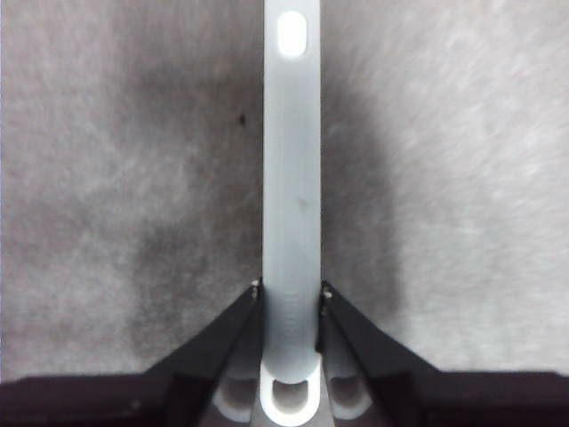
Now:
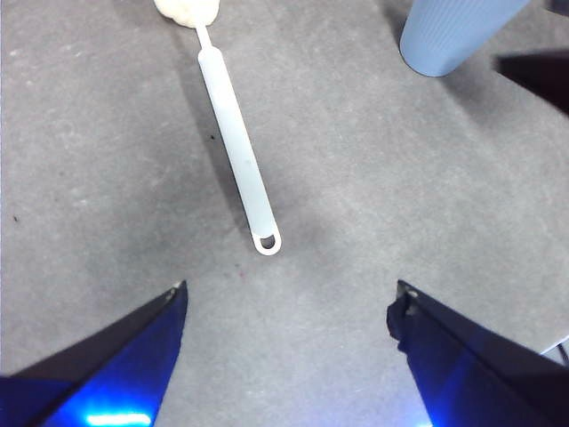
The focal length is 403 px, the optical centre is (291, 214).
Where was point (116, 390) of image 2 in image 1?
on the gripper
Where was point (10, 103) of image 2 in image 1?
out of view
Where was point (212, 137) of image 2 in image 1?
[243, 120]
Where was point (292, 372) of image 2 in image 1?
out of view
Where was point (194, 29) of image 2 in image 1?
out of view
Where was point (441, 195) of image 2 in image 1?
out of view
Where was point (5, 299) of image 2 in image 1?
out of view
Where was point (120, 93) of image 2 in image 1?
out of view
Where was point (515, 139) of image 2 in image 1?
out of view
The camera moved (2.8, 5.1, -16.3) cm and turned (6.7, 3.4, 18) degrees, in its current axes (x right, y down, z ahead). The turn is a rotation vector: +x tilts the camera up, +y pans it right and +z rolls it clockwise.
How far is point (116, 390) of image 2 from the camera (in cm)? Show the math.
Same point in image 1: it moves with the camera, so can't triangulate
Estimated depth: about 5.5 cm
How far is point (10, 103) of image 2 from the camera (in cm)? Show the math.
Same point in image 1: out of view, so can't triangulate
Estimated depth: about 30.1 cm
